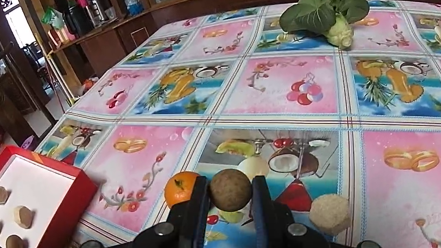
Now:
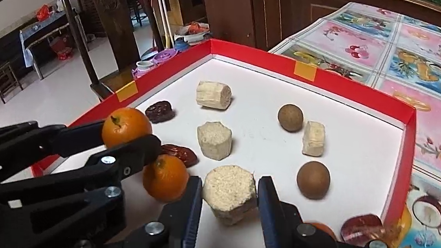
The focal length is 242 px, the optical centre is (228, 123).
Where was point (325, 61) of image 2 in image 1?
[79, 128]
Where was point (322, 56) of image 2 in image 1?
[80, 122]
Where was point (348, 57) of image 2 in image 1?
[103, 111]
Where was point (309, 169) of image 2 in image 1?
[8, 241]
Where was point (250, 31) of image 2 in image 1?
hidden
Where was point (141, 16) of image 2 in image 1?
[53, 82]
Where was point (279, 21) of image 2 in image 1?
hidden
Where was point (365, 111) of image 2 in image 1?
[69, 178]
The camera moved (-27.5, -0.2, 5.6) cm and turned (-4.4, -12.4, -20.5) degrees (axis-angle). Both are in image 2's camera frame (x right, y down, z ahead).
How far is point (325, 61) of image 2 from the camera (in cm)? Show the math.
Match in image 1: (79, 128)
Lens distortion: too large to triangulate
Depth ~ 30.7 cm
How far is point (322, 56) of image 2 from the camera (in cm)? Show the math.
Match in image 1: (80, 122)
Lens distortion: too large to triangulate
Depth ~ 31.8 cm
